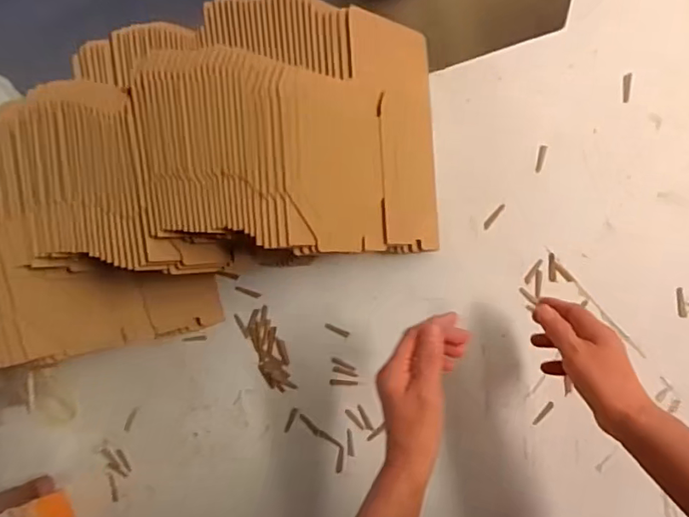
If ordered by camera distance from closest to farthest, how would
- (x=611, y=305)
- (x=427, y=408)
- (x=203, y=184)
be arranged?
(x=427, y=408) → (x=203, y=184) → (x=611, y=305)

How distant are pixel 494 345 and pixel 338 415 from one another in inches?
8.11

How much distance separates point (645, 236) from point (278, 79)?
41.9cm

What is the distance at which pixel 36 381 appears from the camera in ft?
2.395

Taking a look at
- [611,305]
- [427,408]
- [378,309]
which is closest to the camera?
[427,408]

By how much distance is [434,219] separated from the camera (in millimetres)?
624

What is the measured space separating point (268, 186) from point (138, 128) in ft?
0.438

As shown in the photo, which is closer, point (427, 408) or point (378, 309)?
point (427, 408)

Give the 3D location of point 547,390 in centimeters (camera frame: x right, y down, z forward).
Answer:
(23.4, 15.2, 58.9)

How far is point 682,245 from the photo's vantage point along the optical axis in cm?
56.2

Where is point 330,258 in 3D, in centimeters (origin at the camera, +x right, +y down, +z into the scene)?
(-1.4, 0.1, 66.1)

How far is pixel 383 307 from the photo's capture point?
0.650m

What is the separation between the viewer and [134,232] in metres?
0.539

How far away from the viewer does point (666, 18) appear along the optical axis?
0.579 m

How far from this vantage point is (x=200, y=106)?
0.528 metres

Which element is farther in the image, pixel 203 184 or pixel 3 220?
pixel 3 220

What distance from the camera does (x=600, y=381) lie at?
427 millimetres

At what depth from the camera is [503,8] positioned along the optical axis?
1402 mm

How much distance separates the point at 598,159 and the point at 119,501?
722mm

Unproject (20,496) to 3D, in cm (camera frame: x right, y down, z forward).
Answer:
(-38.3, 28.8, 69.8)

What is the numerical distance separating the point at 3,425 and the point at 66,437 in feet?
0.317

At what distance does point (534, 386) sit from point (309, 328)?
0.908 ft

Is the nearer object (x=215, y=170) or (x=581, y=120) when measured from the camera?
(x=215, y=170)
